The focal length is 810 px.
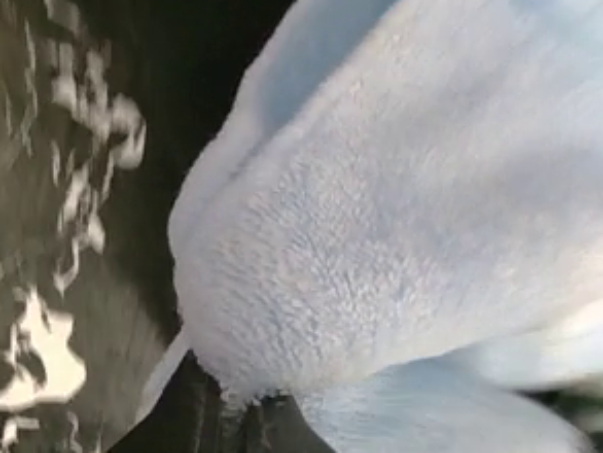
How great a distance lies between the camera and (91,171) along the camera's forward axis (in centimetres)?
23.4

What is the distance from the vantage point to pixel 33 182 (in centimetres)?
23.1

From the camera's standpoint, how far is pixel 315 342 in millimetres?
153

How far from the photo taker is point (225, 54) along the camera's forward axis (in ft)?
0.760

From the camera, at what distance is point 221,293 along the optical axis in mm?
149

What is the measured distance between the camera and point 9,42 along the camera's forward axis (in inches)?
8.54

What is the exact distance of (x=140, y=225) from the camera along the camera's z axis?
0.243 metres

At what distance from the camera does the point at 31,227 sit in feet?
0.772

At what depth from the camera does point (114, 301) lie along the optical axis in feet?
0.817
